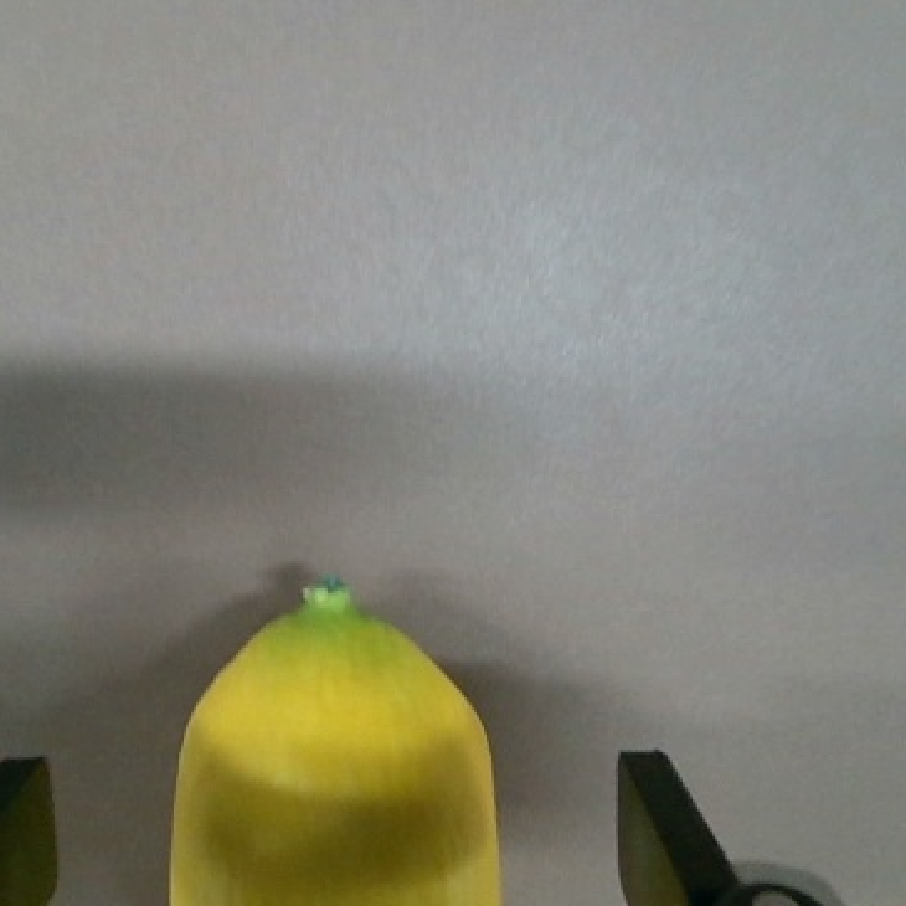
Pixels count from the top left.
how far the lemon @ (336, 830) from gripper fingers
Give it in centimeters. 1.7 cm
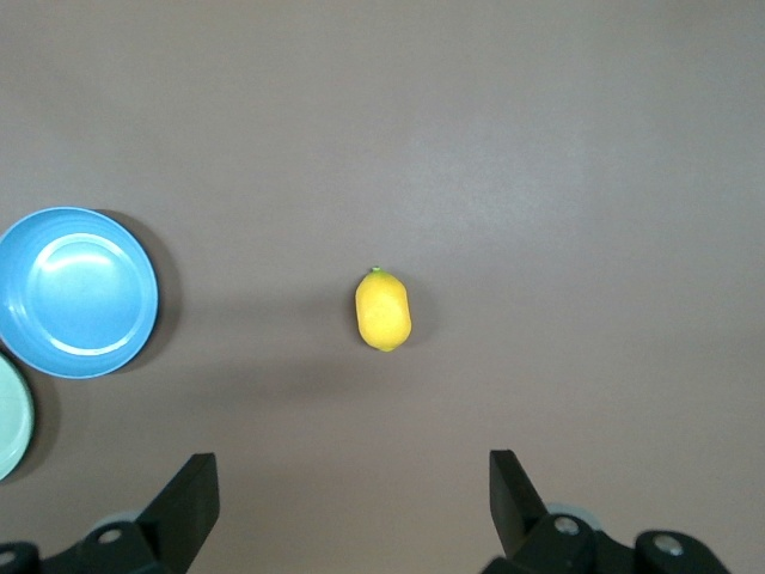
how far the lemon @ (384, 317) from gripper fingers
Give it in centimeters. 31.3 cm
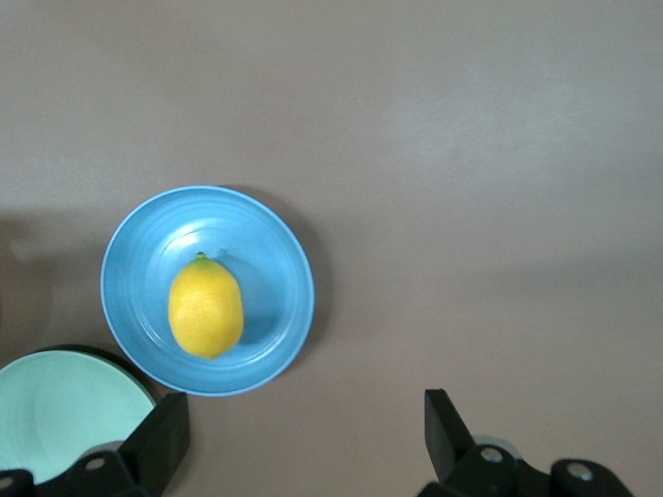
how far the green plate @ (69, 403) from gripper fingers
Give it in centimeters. 36.1 cm
